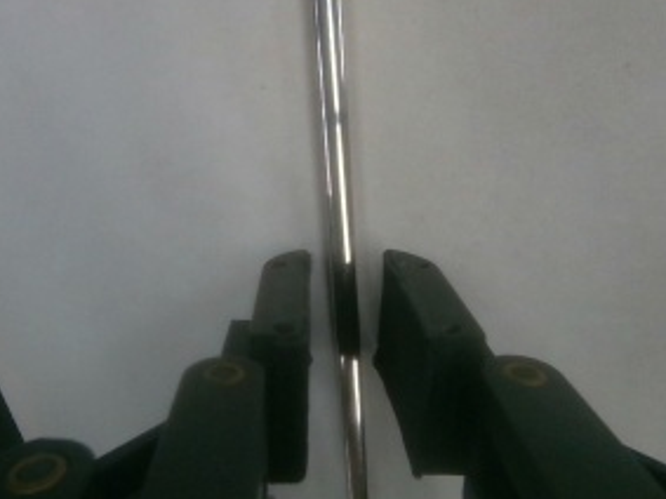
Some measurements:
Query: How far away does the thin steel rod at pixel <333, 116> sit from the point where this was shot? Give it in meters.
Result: Roughly 0.111 meters
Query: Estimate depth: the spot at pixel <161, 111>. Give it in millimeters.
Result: Roughly 108 millimeters
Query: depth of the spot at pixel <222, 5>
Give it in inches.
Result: Roughly 4.3 inches
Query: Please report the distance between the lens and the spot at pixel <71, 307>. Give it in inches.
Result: Roughly 4.3 inches
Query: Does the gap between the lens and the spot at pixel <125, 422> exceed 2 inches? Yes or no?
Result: Yes
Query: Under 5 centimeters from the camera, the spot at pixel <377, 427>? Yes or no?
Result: No
